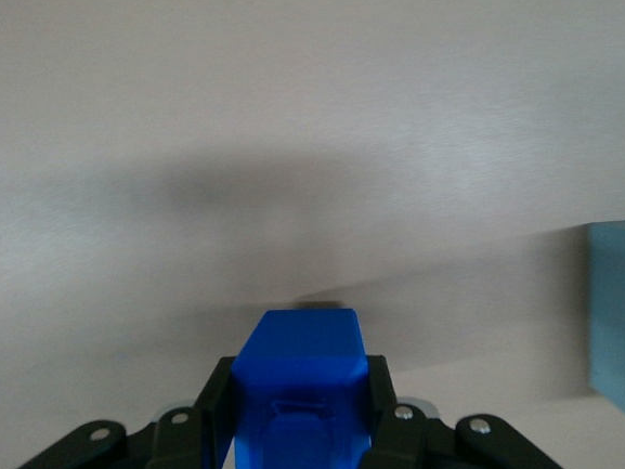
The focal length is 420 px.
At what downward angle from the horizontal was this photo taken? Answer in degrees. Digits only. 82
